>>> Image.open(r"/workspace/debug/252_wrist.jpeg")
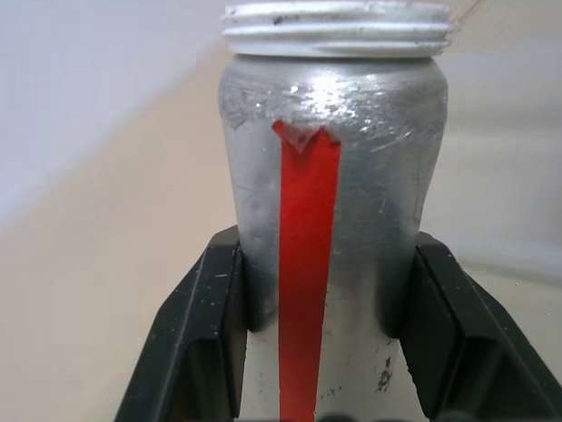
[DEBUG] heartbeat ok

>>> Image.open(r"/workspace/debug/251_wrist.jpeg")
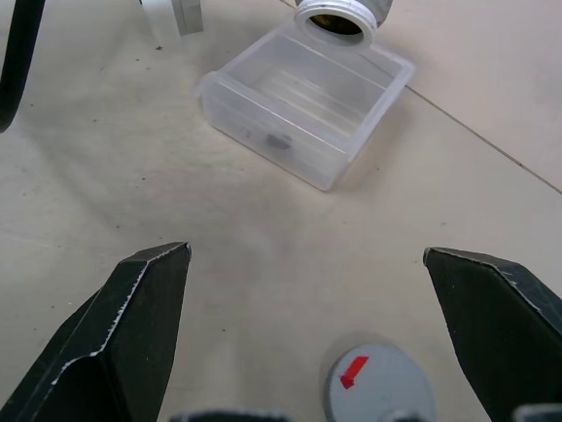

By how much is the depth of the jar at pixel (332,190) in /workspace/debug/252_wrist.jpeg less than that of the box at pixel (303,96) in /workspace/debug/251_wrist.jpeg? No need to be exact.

218 millimetres.

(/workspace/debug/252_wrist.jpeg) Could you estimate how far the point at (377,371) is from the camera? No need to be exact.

Around 85 millimetres.

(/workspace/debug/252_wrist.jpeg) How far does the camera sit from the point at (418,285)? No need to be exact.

Around 74 millimetres.

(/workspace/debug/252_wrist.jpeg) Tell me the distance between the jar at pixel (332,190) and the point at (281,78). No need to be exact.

Around 21 millimetres.

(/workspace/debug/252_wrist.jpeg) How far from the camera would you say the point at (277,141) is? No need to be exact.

Around 61 millimetres.

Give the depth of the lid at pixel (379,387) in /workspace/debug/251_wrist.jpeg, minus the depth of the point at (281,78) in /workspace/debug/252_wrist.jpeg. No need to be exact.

112 millimetres.

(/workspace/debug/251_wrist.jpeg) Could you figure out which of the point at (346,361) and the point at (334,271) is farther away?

The point at (334,271).

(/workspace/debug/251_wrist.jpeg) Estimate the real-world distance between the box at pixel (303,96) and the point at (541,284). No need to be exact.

Around 232 millimetres.

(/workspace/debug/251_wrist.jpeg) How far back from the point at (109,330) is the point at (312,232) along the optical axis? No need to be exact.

Around 160 millimetres.

